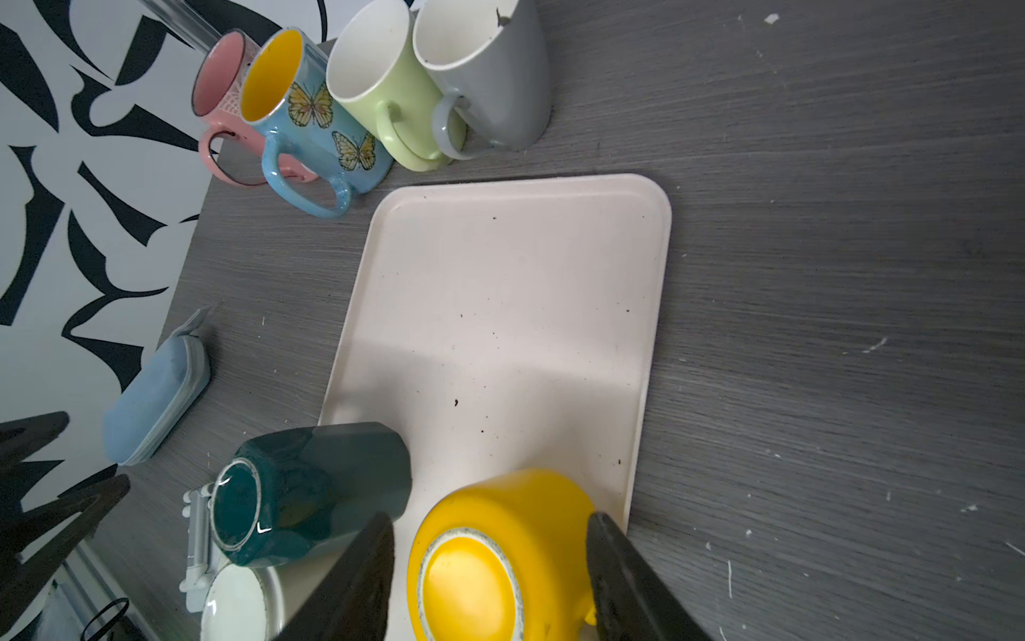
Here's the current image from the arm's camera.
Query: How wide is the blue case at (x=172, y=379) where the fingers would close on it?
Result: roughly 7.5 cm
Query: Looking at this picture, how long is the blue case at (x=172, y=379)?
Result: roughly 17.8 cm
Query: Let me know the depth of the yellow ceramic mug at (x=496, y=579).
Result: roughly 14.7 cm
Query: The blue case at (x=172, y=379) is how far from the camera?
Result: roughly 42.2 cm
